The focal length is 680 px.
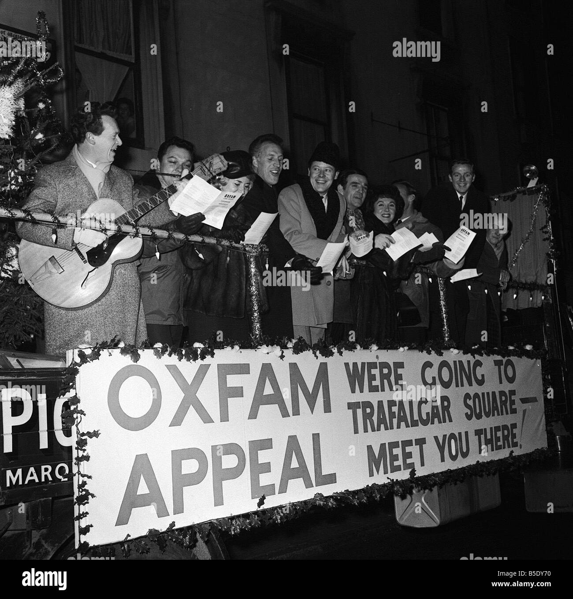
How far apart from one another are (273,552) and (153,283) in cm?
237

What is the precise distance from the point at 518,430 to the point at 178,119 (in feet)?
17.8

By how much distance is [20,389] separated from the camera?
3223 mm

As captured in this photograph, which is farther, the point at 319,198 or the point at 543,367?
the point at 543,367

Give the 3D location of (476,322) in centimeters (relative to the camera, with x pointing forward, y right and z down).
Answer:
(709, 198, 24)

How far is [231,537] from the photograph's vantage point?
5949 millimetres

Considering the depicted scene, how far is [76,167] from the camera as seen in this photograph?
13.9 ft

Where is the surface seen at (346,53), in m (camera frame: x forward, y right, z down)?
(11.59, 1.02, -4.18)

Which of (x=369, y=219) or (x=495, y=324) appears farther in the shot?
(x=495, y=324)

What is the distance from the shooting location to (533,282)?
30.0 ft

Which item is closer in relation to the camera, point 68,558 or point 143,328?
point 68,558

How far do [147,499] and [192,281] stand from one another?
176cm

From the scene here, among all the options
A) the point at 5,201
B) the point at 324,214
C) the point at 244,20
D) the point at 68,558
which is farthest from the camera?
the point at 244,20

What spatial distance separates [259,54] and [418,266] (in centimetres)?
510

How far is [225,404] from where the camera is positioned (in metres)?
3.86

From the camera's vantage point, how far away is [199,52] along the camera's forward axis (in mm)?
8883

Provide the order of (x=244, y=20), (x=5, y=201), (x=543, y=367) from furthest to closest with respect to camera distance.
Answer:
(x=244, y=20)
(x=543, y=367)
(x=5, y=201)

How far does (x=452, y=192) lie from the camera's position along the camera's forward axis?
718cm

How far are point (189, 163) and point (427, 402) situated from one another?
101 inches

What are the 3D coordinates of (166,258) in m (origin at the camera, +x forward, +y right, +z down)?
(4.73, -0.83, -0.28)

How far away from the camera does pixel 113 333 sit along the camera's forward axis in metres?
4.09

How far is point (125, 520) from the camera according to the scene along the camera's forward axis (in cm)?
333

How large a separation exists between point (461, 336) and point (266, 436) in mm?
3238
